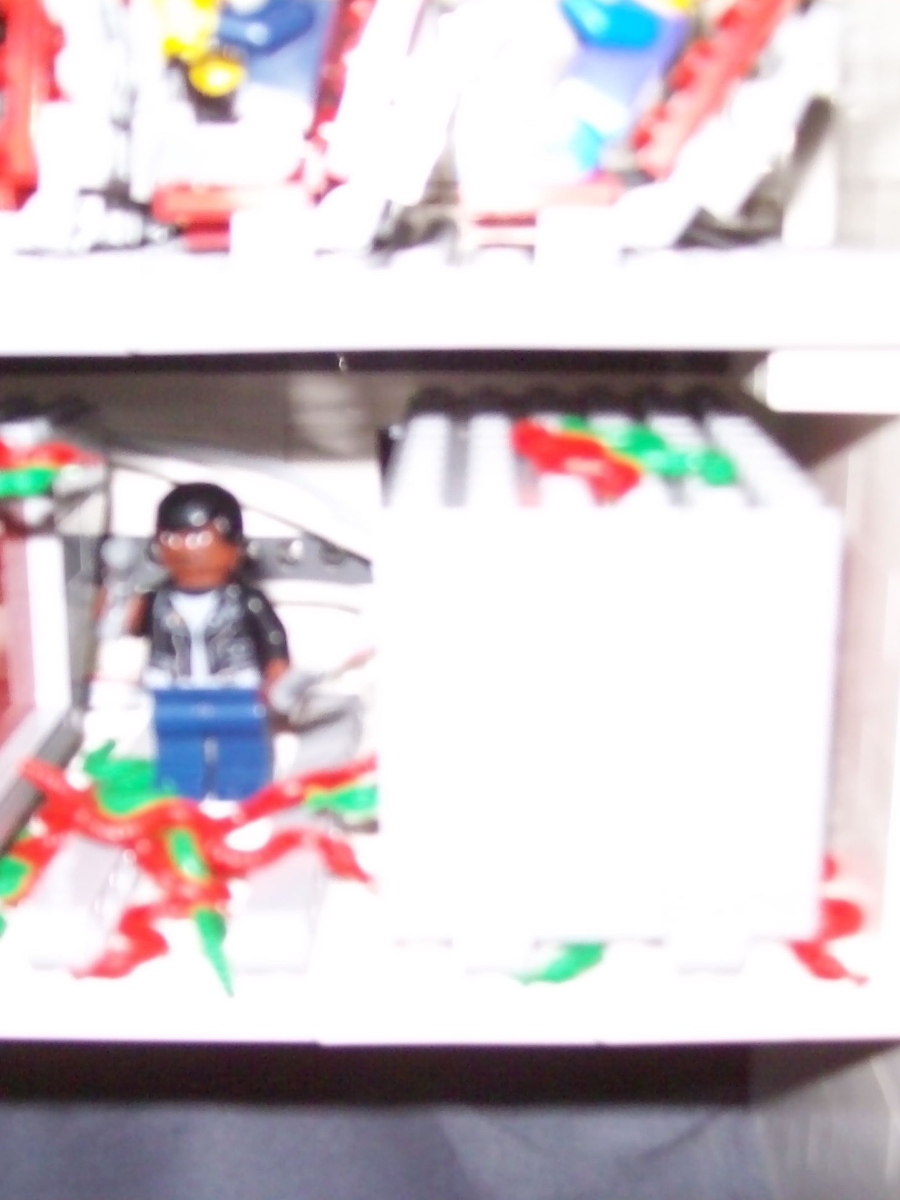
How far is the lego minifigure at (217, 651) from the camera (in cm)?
22.4
